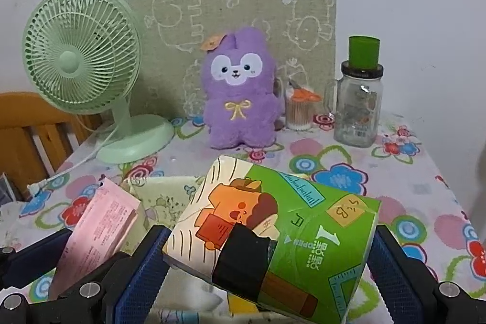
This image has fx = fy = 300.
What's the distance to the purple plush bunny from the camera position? Looks like 490 millimetres.
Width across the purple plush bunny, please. Best guess: 121 millimetres.
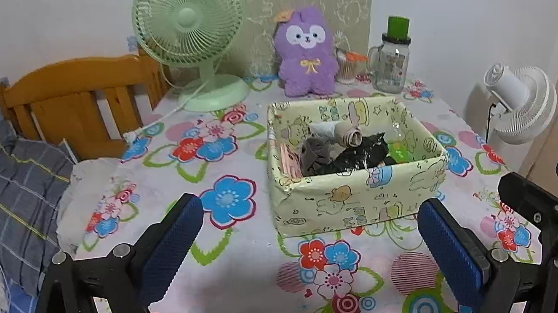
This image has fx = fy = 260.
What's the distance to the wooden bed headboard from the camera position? Looks like 564 millimetres.
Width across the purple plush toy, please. Best guess: 124 millimetres.
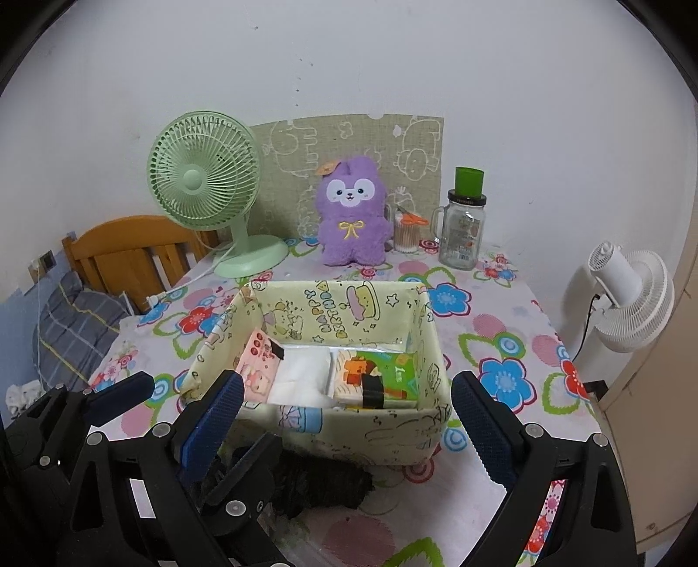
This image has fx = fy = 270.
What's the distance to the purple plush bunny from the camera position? Looks like 472 millimetres.
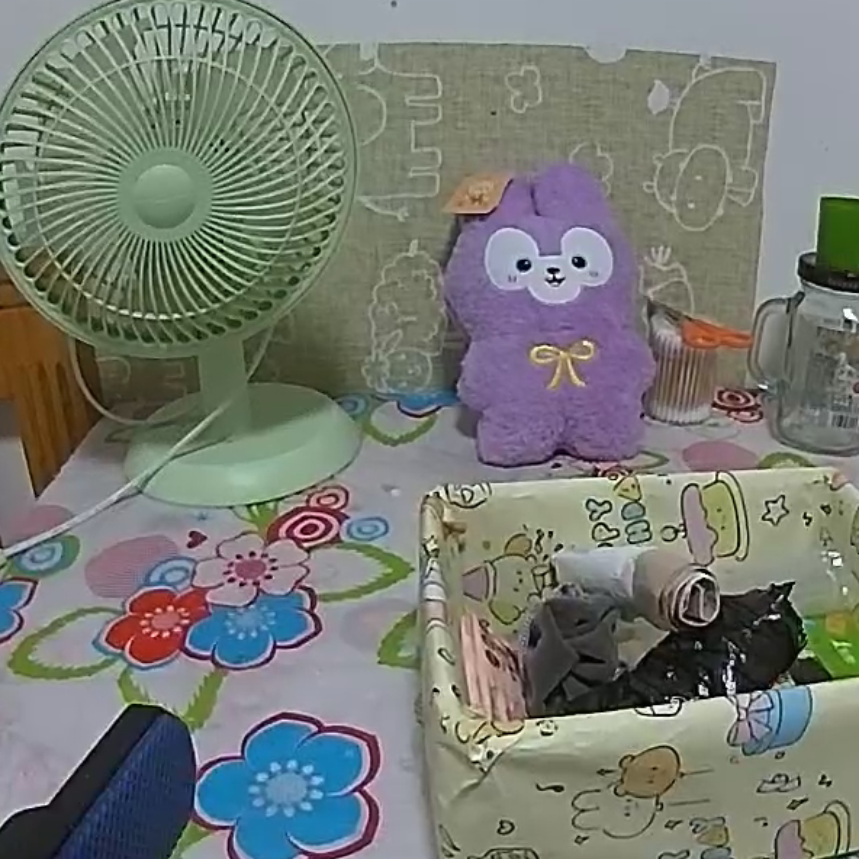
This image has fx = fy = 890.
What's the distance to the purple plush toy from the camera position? Looks like 614 millimetres.
